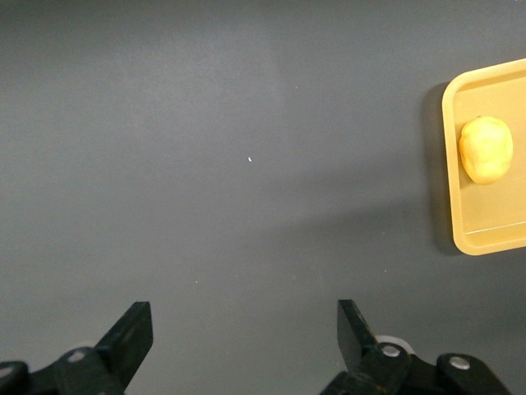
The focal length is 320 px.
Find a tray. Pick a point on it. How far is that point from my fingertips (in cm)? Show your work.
Where the fingertips would meet: at (245, 321), depth ≈ 16.4 cm
Tray: at (488, 213), depth ≈ 48.2 cm
Forward = object depth - fingertip depth = 48.2 - 16.4 = 31.8 cm
Right of the fingertips ≈ 35.1 cm
Down from the fingertips ≈ -4.3 cm
Total distance = √(forward² + right² + down²) = √(31.8² + 35.1² + (-4.3)²) = 47.6 cm
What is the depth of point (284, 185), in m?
0.481
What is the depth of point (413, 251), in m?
0.503
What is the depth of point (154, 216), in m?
0.497
